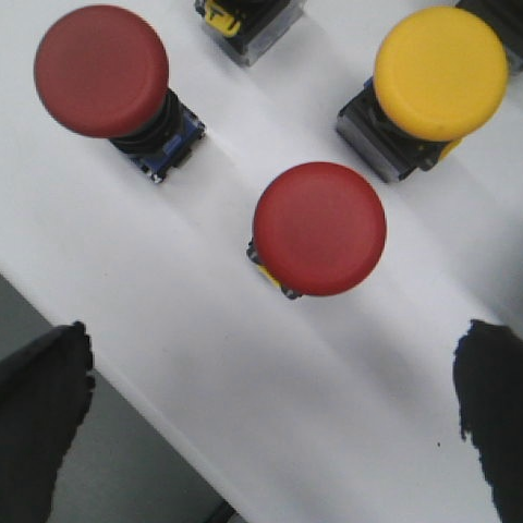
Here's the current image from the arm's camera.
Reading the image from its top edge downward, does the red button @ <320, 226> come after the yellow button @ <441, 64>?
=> yes
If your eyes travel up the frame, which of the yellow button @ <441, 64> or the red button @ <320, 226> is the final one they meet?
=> the yellow button
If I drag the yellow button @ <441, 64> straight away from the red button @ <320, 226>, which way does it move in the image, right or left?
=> right
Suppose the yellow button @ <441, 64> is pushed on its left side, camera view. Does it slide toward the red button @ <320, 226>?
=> no
